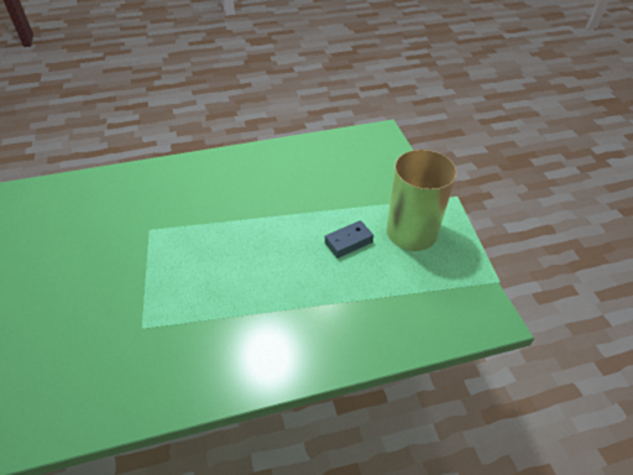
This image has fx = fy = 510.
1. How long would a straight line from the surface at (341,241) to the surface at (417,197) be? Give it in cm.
18
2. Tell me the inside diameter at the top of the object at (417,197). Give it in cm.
11
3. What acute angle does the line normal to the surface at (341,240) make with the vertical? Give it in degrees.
1
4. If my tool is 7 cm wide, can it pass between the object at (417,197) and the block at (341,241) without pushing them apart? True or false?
false
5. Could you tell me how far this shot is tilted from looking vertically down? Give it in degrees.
42
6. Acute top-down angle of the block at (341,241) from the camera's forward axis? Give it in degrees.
59
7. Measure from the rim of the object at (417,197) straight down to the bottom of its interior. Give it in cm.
17
